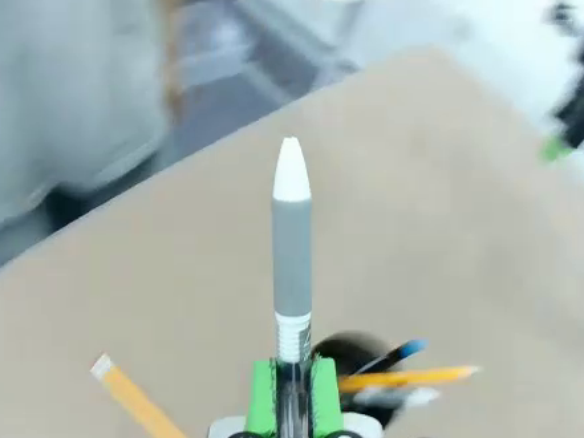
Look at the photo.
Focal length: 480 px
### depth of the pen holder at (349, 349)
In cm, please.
~35.8 centimetres

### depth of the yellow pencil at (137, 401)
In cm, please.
~37.8 centimetres

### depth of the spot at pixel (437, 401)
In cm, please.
~45.1 centimetres

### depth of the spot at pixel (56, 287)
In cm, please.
~41.4 centimetres

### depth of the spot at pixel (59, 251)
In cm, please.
~43.4 centimetres

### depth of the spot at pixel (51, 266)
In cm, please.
~42.4 centimetres

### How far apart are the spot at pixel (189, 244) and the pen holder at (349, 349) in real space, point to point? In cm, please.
~20.5 centimetres

